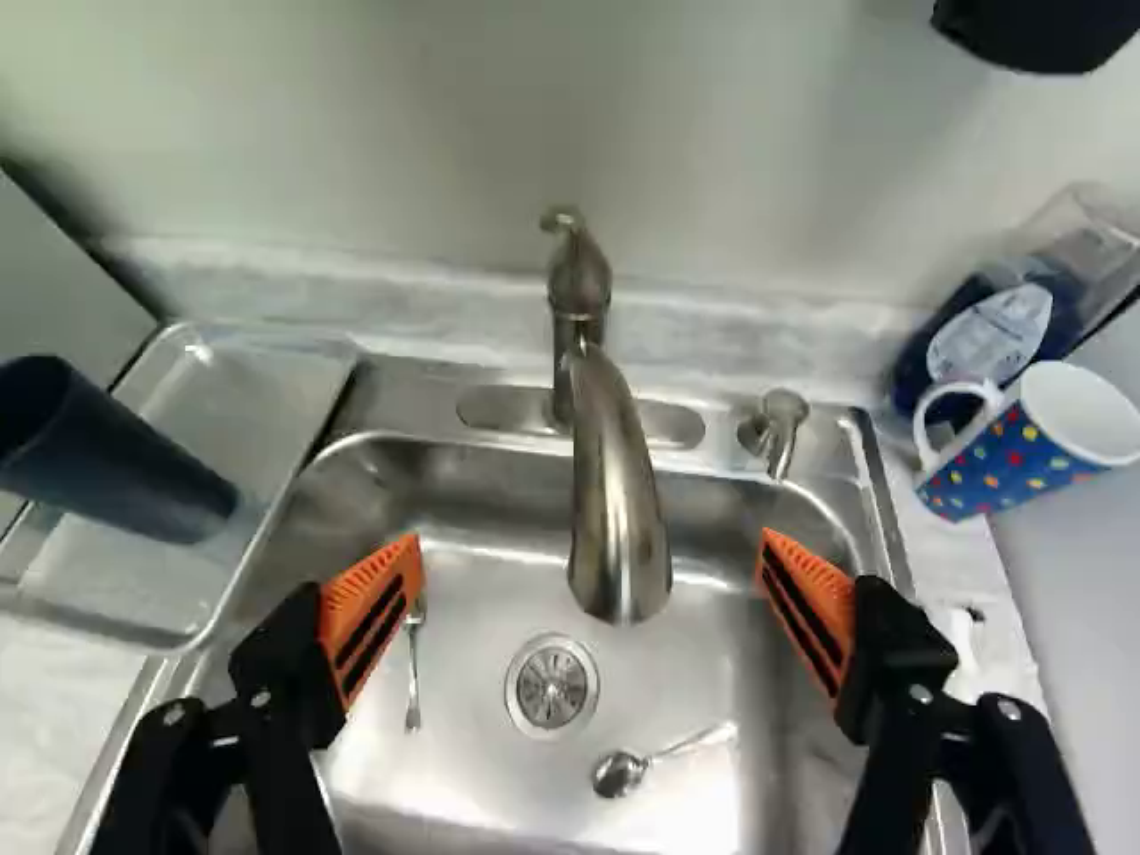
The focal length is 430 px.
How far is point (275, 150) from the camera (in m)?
0.359
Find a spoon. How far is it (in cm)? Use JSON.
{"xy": [618, 770], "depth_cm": 47.6}
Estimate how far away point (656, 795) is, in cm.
46.4
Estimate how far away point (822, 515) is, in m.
0.415
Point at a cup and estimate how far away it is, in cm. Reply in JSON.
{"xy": [1062, 426], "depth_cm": 29.3}
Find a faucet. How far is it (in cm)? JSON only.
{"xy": [618, 574], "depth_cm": 18.9}
